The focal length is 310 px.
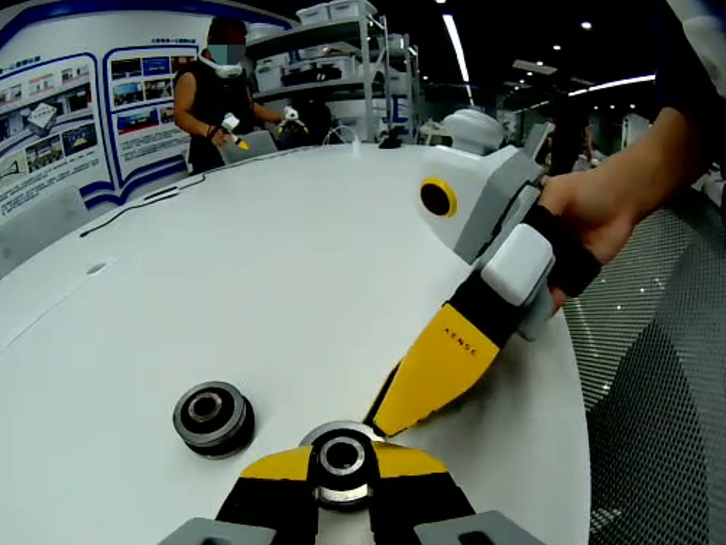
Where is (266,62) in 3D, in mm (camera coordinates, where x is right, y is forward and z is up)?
(-836, 2305, 2019)

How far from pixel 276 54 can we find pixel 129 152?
1706 mm

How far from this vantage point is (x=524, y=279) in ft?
0.39

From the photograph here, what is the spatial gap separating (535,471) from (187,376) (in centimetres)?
21.7

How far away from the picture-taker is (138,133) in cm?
168.6

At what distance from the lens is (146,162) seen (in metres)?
1.84

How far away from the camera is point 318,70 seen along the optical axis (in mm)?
2078

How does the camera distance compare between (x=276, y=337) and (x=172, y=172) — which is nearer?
(x=276, y=337)

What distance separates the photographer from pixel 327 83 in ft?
6.72

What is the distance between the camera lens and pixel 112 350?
0.19m

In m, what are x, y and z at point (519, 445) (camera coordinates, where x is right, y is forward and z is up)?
(0.085, 0.126, -0.087)

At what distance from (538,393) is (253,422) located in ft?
0.56

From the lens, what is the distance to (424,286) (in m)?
0.26

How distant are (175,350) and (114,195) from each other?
227.0cm

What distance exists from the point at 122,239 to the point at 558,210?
0.66 m

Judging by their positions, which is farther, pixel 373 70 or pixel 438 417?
pixel 373 70

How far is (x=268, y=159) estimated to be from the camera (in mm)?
1231

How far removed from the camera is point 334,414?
152 millimetres

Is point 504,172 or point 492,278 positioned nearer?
point 492,278

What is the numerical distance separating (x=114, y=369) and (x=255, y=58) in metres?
3.25

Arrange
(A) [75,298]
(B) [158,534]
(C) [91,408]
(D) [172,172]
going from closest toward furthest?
(B) [158,534], (C) [91,408], (A) [75,298], (D) [172,172]

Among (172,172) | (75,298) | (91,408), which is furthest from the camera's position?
(172,172)

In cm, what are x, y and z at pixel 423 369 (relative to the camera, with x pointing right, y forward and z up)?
(2.7, 13.0, -4.2)
